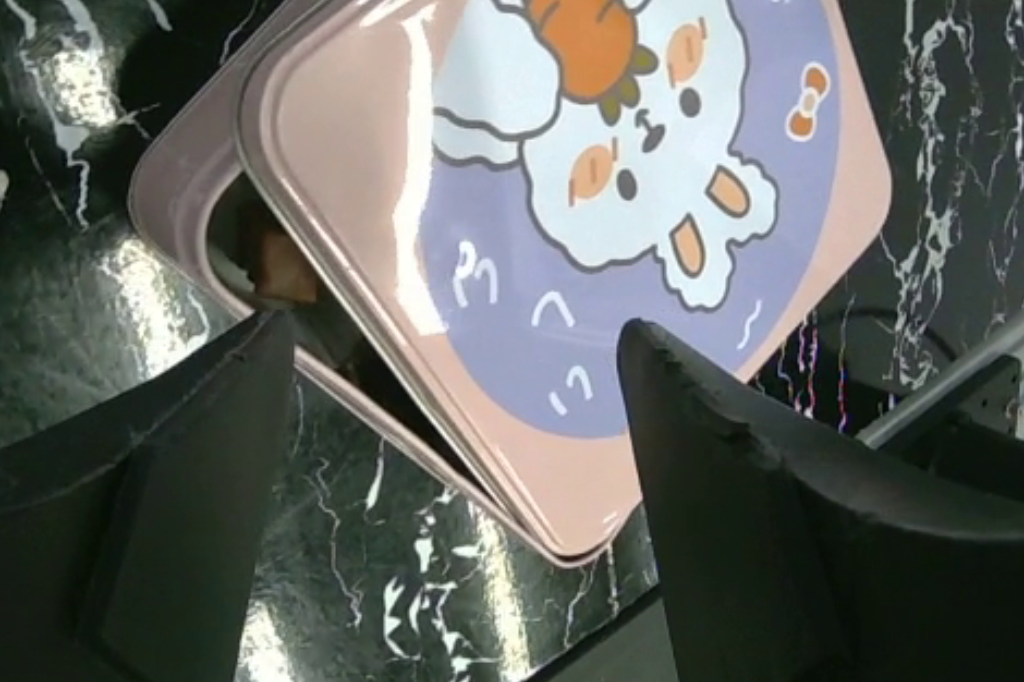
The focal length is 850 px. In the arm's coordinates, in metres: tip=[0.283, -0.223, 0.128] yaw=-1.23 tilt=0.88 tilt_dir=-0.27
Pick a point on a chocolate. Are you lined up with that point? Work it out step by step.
Chocolate: pixel (286, 271)
Going straight down, the gripper lands at: (320, 277)
Offset right in the image ≈ -0.004 m
Offset up in the image ≈ -0.001 m
Image right, in the arm's axes = (cos(yaw), sin(yaw)) = (cos(-1.23), sin(-1.23)) = (0.334, -0.942)
Image up, in the arm's axes = (-sin(yaw), cos(yaw)) = (0.942, 0.334)
Move = offset right × image right + offset up × image up = -0.004 × (0.334, -0.942) + (-0.001) × (0.942, 0.334) = (-0.002, 0.003) m
Goal = tip + move = (0.283, -0.223) + (-0.002, 0.003) = (0.281, -0.220) m
Distance to move = √((-0.002)² + 0.003²) = 0.004 m
Lined up (within 0.02 m)? 0.004 < 0.02, so yes
